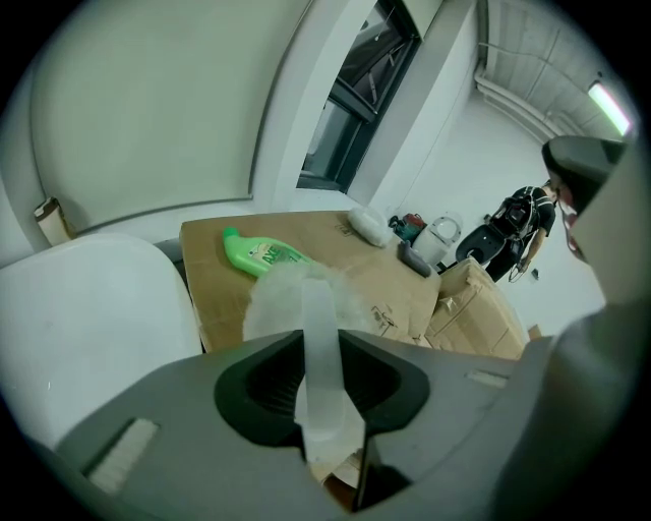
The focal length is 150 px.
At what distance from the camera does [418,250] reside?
1779mm

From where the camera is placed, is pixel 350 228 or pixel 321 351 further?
pixel 350 228

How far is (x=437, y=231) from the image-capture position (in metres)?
1.73

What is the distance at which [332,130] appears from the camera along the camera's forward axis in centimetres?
107.7

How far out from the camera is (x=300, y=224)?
0.42 m

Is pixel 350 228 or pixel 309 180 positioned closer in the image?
pixel 350 228

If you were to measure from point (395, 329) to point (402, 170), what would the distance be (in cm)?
132.9

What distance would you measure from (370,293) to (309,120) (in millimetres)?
533

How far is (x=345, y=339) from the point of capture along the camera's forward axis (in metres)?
0.09

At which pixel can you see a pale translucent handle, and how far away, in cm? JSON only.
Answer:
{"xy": [316, 347], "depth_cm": 8.8}

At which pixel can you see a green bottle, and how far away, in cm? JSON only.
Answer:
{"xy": [260, 251], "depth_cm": 25.0}

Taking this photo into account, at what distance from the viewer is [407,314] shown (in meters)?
0.33

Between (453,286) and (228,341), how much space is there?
0.68 m

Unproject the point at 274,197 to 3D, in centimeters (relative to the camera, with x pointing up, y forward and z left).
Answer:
(22.2, 52.0, 17.3)

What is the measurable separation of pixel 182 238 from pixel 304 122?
45.9 cm

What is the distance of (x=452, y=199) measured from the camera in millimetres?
1662

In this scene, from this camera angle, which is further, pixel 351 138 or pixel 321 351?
pixel 351 138

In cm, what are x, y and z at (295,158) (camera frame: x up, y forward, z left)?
(34.0, 45.7, 8.9)

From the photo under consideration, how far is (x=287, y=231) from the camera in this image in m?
0.37
